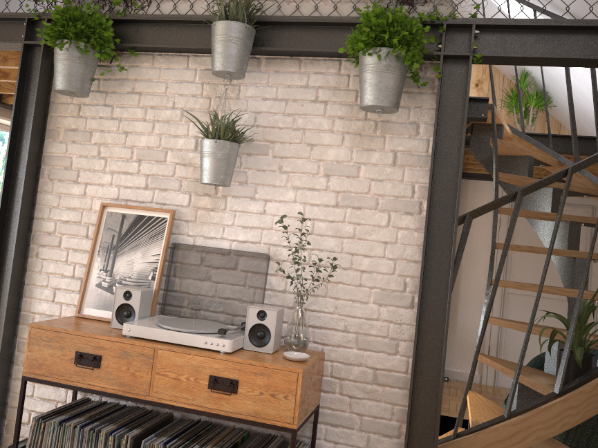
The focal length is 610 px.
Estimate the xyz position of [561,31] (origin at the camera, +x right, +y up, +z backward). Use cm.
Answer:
(114, 84, -264)

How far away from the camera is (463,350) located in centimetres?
727

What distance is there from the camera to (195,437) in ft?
8.91

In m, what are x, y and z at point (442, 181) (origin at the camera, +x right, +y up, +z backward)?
(0.64, 0.19, -2.74)

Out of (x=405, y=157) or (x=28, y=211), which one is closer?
(x=405, y=157)

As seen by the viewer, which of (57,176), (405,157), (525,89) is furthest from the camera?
(525,89)

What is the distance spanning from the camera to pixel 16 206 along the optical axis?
129 inches

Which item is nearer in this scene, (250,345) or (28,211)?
(250,345)

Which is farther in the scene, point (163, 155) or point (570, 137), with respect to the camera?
point (570, 137)

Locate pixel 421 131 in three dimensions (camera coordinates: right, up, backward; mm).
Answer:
(564, 426, -2809)

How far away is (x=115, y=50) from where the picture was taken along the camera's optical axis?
3140 millimetres

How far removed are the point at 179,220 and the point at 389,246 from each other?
1058 millimetres

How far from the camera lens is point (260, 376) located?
247 cm

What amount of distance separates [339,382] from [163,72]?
5.84ft

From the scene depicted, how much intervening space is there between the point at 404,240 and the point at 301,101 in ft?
2.73

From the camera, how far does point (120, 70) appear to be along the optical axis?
3095 millimetres

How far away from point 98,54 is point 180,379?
1.63 m

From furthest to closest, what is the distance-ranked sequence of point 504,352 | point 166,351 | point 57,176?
point 504,352 → point 57,176 → point 166,351

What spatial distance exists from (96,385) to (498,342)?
18.1ft

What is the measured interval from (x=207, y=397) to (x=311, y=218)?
36.8 inches

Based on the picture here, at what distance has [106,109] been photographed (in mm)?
3218

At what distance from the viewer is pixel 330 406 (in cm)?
286

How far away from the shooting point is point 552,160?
4553mm
